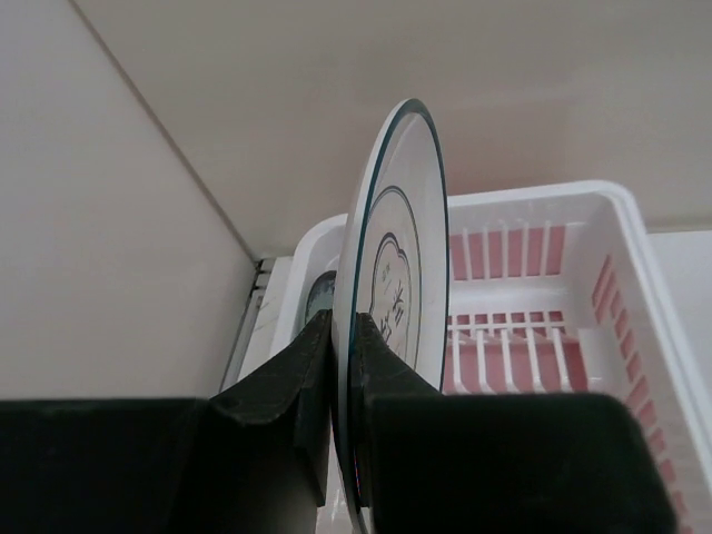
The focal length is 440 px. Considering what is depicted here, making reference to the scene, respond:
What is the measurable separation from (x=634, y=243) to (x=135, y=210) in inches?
19.24

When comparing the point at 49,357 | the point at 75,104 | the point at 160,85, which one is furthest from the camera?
the point at 160,85

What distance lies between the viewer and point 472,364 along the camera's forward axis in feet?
1.503

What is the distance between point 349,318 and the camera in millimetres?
118

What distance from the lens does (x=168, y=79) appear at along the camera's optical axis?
0.457m

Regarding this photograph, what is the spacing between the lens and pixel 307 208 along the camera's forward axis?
0.588 metres

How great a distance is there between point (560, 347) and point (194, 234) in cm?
45.9

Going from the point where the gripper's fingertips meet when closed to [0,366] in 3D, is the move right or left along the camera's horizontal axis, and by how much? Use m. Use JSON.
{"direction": "left", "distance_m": 0.277}

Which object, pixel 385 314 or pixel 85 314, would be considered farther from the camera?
pixel 85 314

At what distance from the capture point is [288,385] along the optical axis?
84 millimetres

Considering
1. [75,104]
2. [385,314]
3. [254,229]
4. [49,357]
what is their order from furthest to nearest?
[254,229] → [75,104] → [49,357] → [385,314]

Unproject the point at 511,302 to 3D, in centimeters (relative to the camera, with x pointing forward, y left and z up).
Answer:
(49.5, -17.3, -3.3)

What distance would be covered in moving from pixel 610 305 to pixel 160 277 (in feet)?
1.568

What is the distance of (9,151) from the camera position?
351mm

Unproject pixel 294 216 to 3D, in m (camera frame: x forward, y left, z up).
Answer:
(0.605, 0.090, 0.079)

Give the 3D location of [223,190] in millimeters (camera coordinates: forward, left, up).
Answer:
(584, 183, 111)

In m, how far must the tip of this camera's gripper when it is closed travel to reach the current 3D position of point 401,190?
0.081

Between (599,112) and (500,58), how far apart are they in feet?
0.380

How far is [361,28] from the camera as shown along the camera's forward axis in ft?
1.268

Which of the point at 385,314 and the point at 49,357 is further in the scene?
the point at 49,357

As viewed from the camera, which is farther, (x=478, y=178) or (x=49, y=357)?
(x=478, y=178)

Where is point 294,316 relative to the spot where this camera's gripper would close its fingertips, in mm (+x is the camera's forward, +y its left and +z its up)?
(245, 53, -23)

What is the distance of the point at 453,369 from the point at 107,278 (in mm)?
368

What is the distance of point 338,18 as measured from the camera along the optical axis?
0.382 m

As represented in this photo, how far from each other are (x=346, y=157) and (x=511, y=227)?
0.662 feet

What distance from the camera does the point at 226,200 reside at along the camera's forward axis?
600mm

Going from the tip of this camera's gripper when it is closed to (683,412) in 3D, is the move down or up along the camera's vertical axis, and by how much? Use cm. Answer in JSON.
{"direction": "down", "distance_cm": 7.0}
